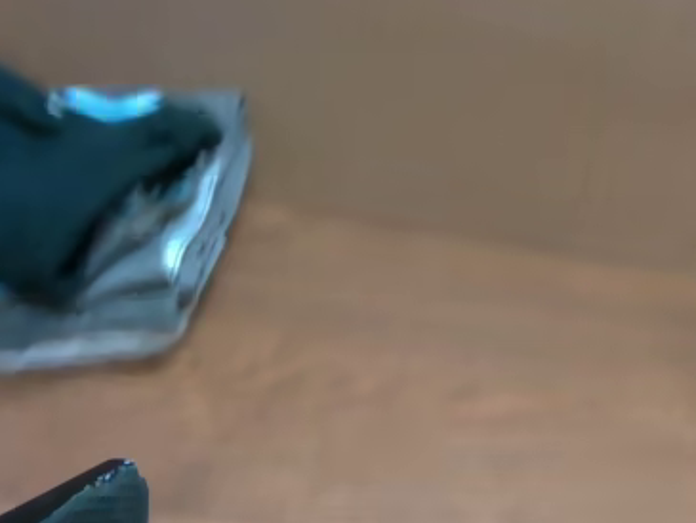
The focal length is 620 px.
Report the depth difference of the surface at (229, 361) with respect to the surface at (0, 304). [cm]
5.7

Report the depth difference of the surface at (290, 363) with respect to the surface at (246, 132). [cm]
-17.4

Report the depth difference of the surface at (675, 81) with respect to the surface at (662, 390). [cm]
10.9

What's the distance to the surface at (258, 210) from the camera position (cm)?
61.4

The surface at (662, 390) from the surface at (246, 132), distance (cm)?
41.6

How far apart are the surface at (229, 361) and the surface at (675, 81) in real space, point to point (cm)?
46.1

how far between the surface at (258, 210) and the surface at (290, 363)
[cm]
23.7

